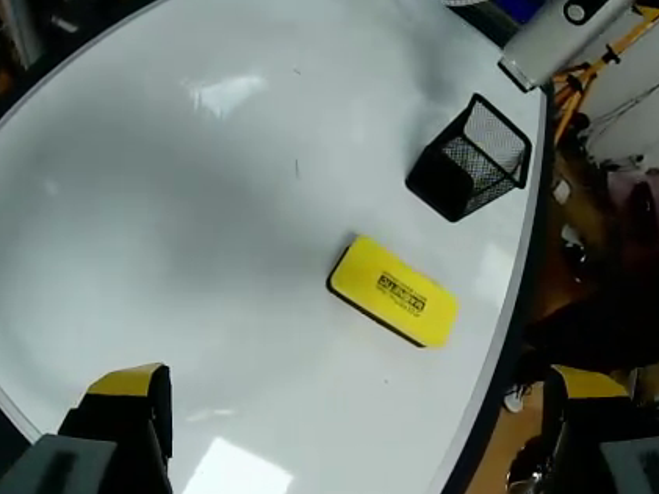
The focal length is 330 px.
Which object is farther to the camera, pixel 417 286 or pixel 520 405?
pixel 520 405

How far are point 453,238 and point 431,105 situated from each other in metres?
0.18

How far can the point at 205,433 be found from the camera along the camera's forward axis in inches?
8.05

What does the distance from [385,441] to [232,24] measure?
47.6cm

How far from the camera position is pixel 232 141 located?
11.12 inches

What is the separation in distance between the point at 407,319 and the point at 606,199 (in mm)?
2732

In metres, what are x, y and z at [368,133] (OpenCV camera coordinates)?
(0.040, -0.120, 0.333)

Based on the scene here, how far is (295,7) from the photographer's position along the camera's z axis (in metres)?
0.37

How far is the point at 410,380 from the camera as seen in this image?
0.27 m

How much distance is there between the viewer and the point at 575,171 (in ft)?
6.14

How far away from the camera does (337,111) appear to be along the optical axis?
1.081 ft

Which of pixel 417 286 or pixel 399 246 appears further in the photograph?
pixel 399 246

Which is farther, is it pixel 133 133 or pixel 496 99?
pixel 496 99

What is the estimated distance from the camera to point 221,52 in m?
0.31

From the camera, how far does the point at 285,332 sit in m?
0.25

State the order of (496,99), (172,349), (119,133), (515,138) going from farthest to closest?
(496,99)
(515,138)
(119,133)
(172,349)

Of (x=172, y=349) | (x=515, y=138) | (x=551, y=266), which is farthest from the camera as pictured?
(x=551, y=266)

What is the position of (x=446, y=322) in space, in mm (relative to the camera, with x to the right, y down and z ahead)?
(100, 66, 266)

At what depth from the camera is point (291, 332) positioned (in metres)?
0.25

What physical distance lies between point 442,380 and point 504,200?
236 mm

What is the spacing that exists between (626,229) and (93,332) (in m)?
1.94

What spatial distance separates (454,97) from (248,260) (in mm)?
356

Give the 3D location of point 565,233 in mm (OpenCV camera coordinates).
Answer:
(1406, -63, 1607)
